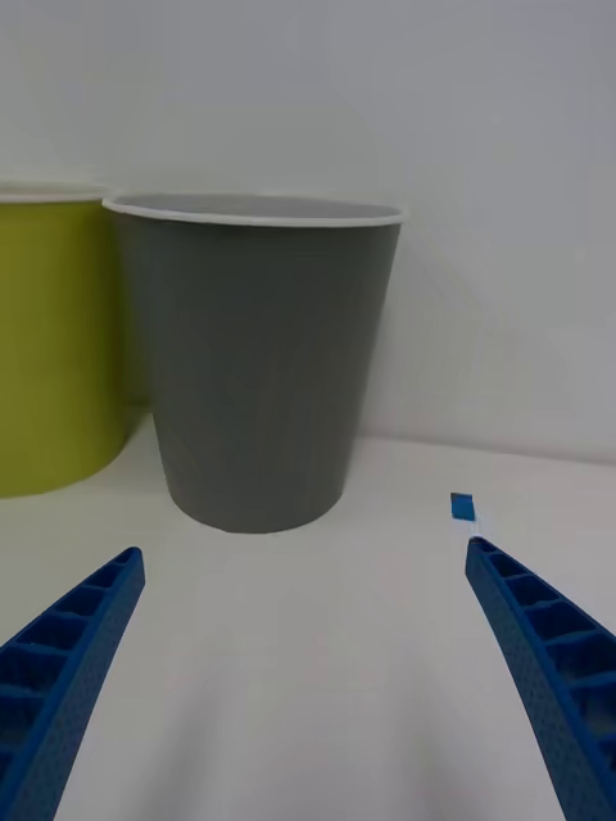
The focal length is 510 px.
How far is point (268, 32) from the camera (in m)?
0.388
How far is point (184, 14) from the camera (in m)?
0.394
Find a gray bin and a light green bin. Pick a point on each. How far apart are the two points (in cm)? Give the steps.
Gray bin: pixel (262, 363), depth ≈ 31.7 cm
Light green bin: pixel (50, 348), depth ≈ 36.9 cm
Difference across the image ≈ 16.1 cm
Depth difference = 36.9 - 31.7 = 5.2 cm
Straight-line distance = √(difference across the image² + depth difference²) = √(16.1² + 5.2²) = 16.9 cm
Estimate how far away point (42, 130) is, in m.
0.442
